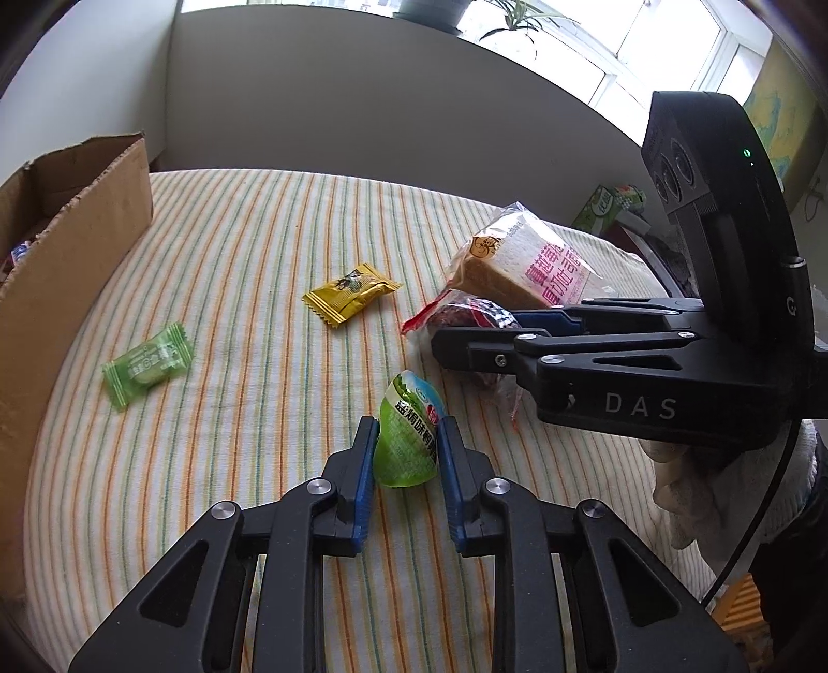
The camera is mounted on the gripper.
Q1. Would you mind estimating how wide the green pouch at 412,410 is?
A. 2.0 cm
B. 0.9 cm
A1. A

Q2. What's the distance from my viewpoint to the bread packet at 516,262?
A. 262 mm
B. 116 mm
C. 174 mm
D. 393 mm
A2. C

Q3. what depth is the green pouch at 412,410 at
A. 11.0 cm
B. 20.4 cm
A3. A

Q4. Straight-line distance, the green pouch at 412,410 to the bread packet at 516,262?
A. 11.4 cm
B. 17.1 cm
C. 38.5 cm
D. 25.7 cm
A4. A

